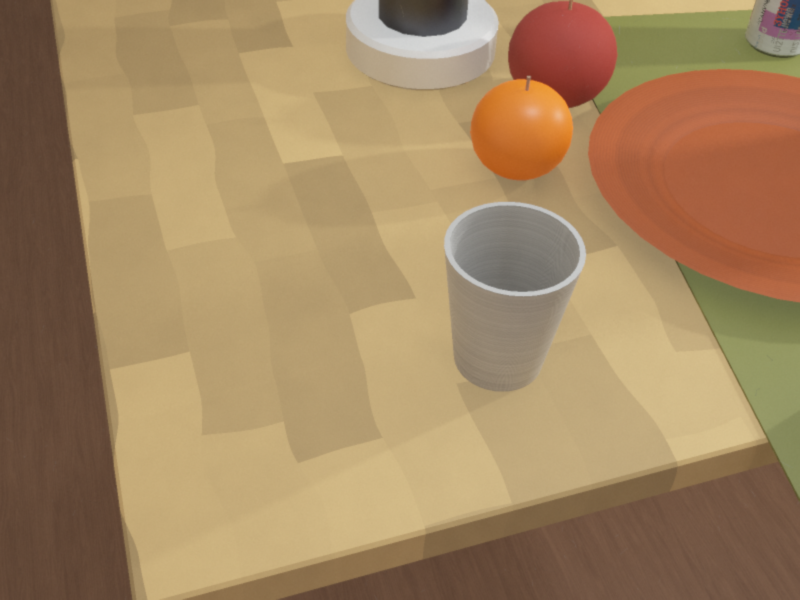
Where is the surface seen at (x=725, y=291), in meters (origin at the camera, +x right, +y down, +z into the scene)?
(0.206, -0.005, 0.610)

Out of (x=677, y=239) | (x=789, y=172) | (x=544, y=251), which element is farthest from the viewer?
(x=789, y=172)

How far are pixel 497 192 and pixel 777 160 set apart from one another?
21.1 centimetres

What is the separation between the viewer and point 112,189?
667 mm

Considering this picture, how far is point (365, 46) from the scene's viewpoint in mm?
757

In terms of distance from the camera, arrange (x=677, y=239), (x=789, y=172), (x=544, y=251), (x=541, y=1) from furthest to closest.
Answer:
1. (x=541, y=1)
2. (x=789, y=172)
3. (x=677, y=239)
4. (x=544, y=251)

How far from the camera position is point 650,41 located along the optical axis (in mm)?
829

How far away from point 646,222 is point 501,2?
332 millimetres

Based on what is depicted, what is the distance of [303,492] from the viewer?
0.496 meters

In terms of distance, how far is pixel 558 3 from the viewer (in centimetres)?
71.8

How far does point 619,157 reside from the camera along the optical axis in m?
0.687

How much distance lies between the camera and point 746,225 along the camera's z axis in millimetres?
650

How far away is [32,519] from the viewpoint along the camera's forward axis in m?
1.522

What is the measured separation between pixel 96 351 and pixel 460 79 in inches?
47.68

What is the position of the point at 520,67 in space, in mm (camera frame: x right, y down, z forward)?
(90, -173, 717)

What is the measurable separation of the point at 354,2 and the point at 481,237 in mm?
341

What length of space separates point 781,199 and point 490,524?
33.6 centimetres

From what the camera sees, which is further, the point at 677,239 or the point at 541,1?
the point at 541,1

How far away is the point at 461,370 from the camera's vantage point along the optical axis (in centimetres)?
55.3

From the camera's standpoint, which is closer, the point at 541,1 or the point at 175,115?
the point at 175,115

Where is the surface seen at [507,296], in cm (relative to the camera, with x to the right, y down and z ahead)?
(5.4, -0.2, 48.0)

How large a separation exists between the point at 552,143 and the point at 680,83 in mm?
171

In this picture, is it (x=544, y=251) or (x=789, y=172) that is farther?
(x=789, y=172)
